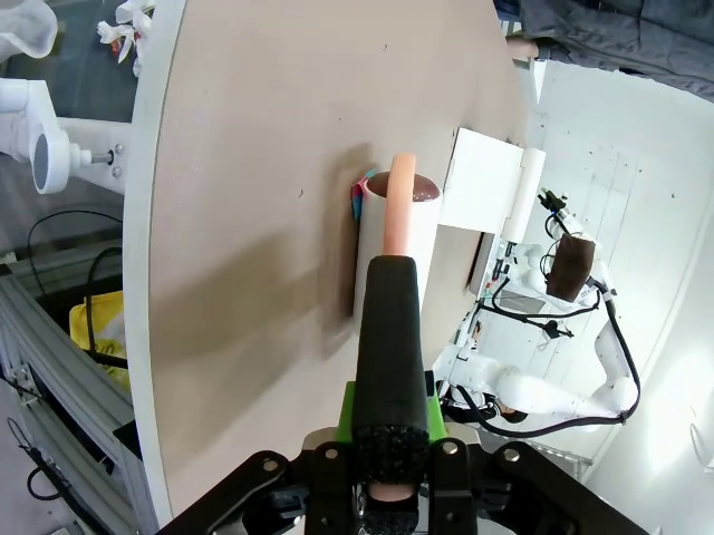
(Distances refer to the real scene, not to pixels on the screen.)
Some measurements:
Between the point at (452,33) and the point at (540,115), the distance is 3.682 metres.
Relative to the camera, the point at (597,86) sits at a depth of 3.005 metres.
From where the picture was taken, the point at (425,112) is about 0.286 metres away.
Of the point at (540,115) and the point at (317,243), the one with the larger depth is the point at (540,115).
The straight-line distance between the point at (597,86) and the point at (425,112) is 3.836 metres.
